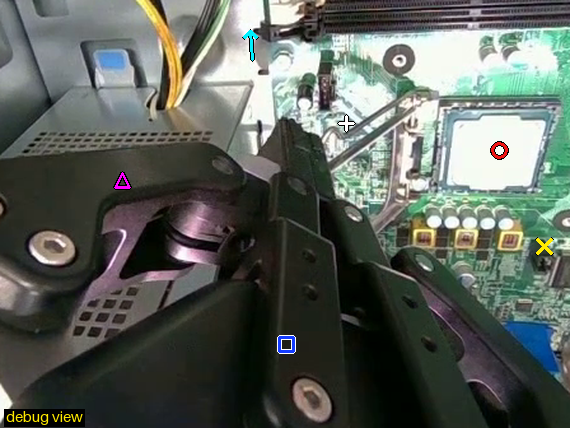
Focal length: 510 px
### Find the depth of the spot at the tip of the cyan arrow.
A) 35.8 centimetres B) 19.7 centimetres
B) 19.7 centimetres

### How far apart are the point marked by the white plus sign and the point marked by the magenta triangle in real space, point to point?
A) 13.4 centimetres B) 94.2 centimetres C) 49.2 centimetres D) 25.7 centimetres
A) 13.4 centimetres

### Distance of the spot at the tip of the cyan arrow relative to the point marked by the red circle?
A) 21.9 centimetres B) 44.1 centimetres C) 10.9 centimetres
C) 10.9 centimetres

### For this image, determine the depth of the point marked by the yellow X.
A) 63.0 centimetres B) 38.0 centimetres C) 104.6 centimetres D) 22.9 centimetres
D) 22.9 centimetres

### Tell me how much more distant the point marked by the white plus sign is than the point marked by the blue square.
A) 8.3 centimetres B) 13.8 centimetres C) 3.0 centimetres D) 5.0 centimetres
B) 13.8 centimetres

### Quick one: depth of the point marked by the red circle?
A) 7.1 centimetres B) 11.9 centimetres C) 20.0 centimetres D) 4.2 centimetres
C) 20.0 centimetres

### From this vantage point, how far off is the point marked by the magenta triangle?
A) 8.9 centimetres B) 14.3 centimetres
A) 8.9 centimetres

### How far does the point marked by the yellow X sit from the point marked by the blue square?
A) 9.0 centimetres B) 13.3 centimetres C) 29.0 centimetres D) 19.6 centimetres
D) 19.6 centimetres

